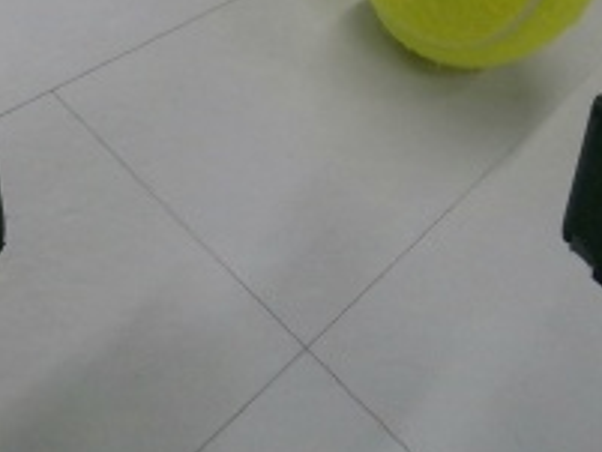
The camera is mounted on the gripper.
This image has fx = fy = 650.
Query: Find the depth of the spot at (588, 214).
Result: 9.5 centimeters
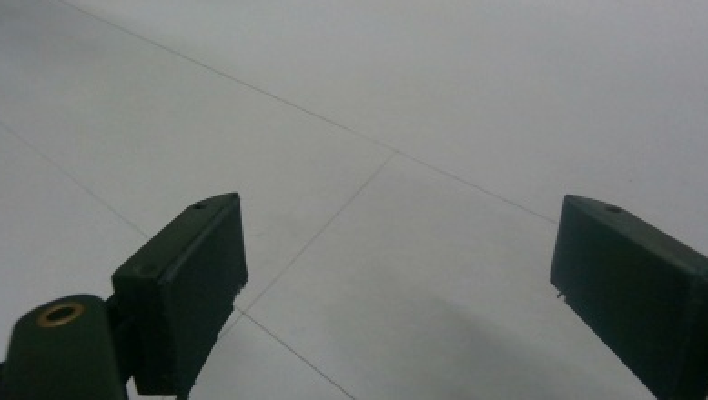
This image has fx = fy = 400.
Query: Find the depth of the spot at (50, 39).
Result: 25.5 centimeters
